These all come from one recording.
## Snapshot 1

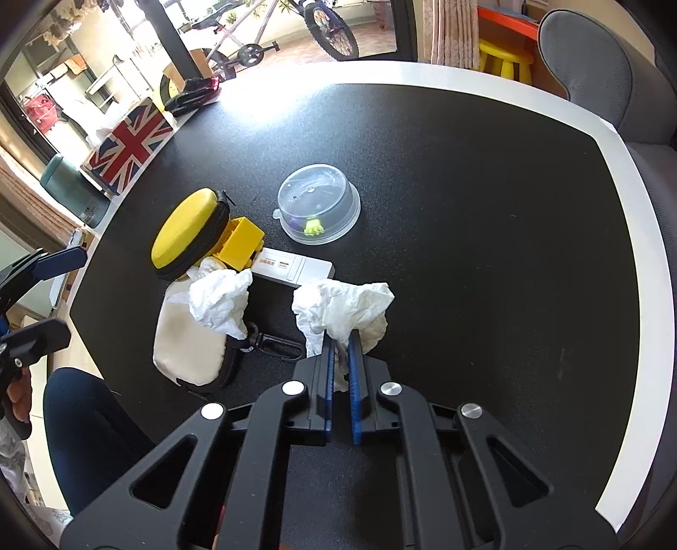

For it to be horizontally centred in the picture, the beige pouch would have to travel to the right.
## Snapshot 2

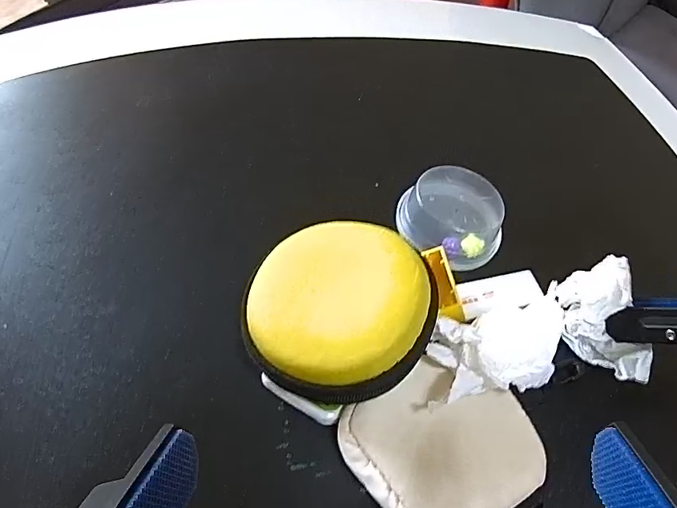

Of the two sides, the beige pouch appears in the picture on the right.
